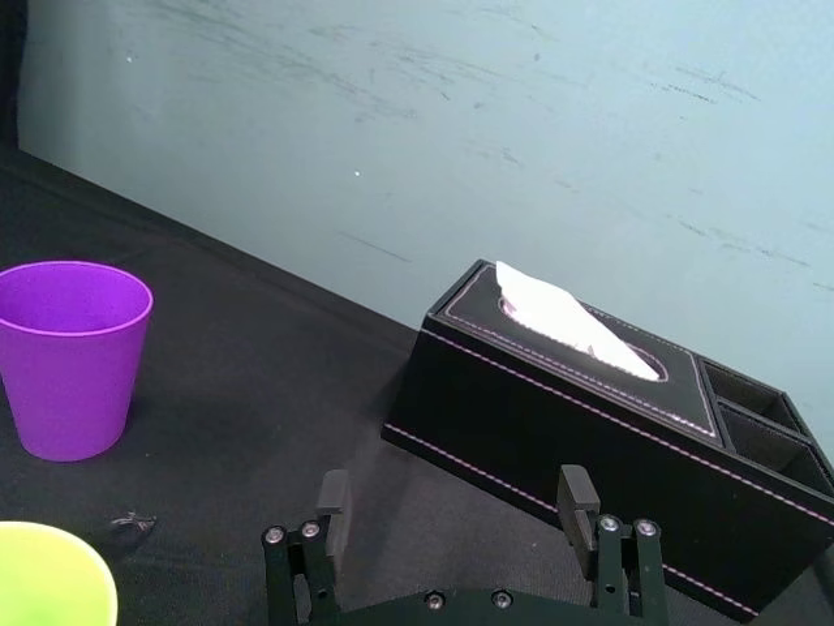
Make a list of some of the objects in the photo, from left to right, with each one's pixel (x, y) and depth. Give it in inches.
1. yellow-green cup: [50, 577], 5.5 in
2. purple plastic cup: [72, 334], 8.0 in
3. white tissue: [545, 308], 12.5 in
4. black leather tissue box: [739, 489], 10.3 in

